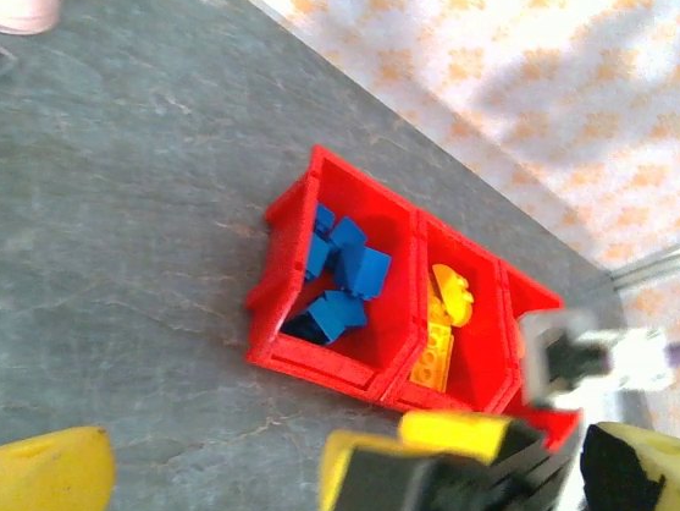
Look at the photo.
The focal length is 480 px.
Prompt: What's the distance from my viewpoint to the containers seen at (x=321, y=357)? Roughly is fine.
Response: approximately 36 cm

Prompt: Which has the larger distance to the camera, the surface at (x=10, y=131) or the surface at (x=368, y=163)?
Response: the surface at (x=368, y=163)

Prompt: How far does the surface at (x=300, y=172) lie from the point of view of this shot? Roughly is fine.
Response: approximately 50 cm

